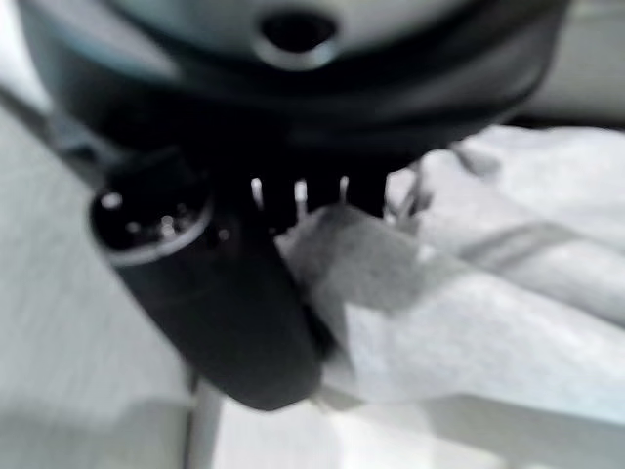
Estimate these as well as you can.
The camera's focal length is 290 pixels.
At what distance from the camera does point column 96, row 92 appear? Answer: 5.2 centimetres
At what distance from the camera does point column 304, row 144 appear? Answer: 6.2 centimetres
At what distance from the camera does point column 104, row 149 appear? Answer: 6.2 centimetres
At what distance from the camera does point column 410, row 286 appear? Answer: 8.6 centimetres
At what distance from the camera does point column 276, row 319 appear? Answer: 8.6 centimetres
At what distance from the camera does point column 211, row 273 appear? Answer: 6.8 centimetres
